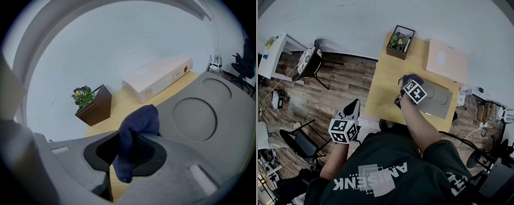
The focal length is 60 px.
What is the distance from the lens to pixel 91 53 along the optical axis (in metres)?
0.259

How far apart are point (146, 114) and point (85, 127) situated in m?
0.631

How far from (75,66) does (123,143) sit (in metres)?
0.443

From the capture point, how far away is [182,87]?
16.6cm

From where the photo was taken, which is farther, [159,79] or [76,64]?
[76,64]

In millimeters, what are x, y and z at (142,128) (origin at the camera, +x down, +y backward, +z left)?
(45, -94, -26)

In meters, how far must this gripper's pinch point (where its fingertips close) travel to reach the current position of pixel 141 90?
0.116

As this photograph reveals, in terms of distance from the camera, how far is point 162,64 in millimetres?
227

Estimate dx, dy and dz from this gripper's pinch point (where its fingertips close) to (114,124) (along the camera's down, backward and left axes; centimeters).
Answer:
(2.8, -9.6, 3.6)

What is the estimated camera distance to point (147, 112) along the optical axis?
10.1cm

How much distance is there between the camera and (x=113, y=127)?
0.641ft

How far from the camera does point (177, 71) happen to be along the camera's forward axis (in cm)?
16.5

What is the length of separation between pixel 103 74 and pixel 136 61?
0.220 metres

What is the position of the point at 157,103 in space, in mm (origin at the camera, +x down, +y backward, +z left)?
(5, -179, -97)

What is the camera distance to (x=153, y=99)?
0.195 meters

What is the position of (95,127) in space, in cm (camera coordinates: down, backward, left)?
(11.5, -24.3, 14.3)

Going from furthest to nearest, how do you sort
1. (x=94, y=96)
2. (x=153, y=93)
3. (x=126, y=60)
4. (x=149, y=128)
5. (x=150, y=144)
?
(x=126, y=60), (x=94, y=96), (x=153, y=93), (x=149, y=128), (x=150, y=144)

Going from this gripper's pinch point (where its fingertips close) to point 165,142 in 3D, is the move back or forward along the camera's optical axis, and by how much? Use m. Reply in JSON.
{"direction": "back", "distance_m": 0.047}

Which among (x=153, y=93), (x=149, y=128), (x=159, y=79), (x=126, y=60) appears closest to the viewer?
(x=149, y=128)

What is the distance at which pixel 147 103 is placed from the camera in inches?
7.77

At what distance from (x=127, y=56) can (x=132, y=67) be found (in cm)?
7.1

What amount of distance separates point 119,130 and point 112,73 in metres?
0.340

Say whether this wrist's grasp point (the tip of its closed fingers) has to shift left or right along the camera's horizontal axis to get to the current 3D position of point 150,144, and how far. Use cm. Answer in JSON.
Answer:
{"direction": "right", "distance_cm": 3.6}

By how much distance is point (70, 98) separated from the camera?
1.131 feet

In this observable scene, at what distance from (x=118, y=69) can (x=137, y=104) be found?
0.254 metres

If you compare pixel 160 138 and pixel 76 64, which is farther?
pixel 76 64

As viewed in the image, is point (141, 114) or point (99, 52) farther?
point (99, 52)
